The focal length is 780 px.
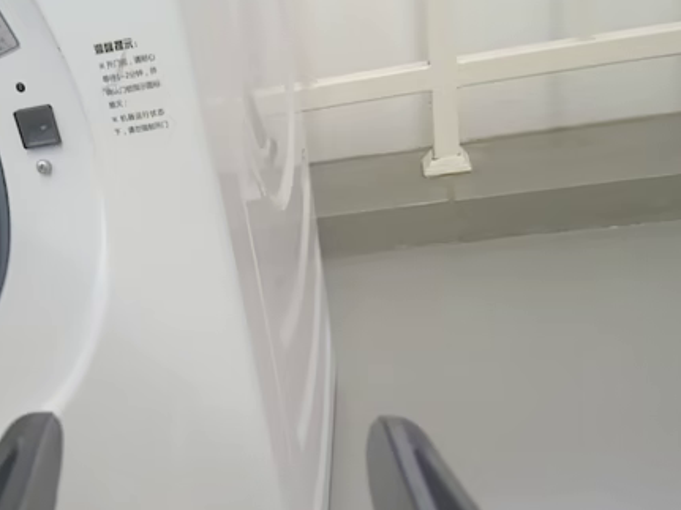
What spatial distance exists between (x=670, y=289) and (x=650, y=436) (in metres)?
0.292

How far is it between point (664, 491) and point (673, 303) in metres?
0.335

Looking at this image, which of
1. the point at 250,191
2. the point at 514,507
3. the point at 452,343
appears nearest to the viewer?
the point at 250,191

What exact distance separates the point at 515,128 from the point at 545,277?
344 mm

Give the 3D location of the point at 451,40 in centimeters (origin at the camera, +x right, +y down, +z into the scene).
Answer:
(14.7, -29.6, 114.9)

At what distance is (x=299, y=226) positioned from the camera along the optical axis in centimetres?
67.5

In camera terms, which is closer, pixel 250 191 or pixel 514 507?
pixel 250 191

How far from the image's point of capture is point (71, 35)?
35.6 centimetres

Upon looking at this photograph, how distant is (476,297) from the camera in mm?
1079

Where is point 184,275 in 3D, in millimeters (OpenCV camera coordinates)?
(-84, 11, 414)

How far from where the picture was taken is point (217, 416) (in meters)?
0.457

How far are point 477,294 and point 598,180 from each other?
260mm

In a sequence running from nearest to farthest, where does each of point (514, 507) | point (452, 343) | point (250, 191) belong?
1. point (250, 191)
2. point (514, 507)
3. point (452, 343)

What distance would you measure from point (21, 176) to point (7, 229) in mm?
39

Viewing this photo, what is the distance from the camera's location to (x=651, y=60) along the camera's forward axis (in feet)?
4.265

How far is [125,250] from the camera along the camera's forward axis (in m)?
0.406

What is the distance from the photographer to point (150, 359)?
439mm

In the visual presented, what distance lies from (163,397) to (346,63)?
0.856 meters

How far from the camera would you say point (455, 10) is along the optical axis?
3.932 feet

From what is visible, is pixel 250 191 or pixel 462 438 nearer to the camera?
pixel 250 191

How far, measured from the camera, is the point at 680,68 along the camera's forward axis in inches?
51.44

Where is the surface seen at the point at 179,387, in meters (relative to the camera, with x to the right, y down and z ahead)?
(-0.095, 0.079, 0.448)
